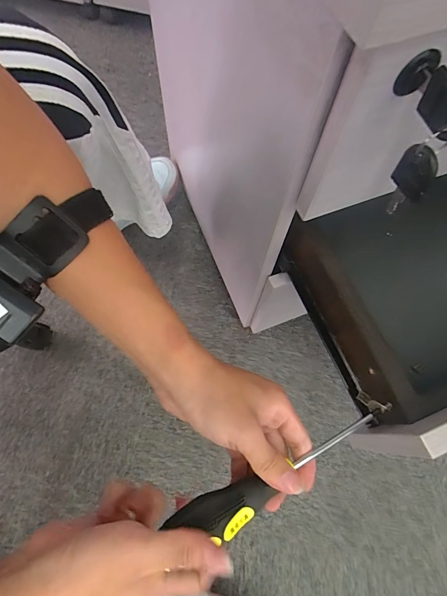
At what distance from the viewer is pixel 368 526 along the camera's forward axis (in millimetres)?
524

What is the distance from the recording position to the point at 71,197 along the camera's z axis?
0.657 ft

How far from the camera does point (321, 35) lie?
18.2 centimetres

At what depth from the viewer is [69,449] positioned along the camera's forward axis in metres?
0.554

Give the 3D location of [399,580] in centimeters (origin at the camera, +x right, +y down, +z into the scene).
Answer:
(27.1, 43.7, 50.1)

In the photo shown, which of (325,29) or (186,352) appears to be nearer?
(325,29)

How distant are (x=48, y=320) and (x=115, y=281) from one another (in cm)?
50.5

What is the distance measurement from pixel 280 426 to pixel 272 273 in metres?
0.204

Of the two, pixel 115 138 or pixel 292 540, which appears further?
pixel 292 540

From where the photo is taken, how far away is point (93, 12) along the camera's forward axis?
3.024ft

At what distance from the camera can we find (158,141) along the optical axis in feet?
2.655

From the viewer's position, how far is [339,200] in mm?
272

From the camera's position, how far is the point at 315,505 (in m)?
0.548

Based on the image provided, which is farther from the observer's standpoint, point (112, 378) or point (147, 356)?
point (112, 378)

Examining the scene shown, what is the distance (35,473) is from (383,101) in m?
0.657

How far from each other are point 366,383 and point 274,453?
0.127 meters

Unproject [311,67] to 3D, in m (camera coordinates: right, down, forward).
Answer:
(0.049, -0.127, 0.197)

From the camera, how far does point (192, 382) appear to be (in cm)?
22.8

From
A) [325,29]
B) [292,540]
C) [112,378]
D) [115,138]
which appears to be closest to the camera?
[325,29]

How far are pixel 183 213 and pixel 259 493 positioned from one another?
0.619 m

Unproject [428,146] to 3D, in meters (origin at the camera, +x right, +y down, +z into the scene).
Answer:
(0.110, -0.081, 0.189)

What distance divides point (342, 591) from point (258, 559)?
0.132m

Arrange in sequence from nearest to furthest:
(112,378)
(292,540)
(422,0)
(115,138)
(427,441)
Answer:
(422,0) → (427,441) → (115,138) → (292,540) → (112,378)
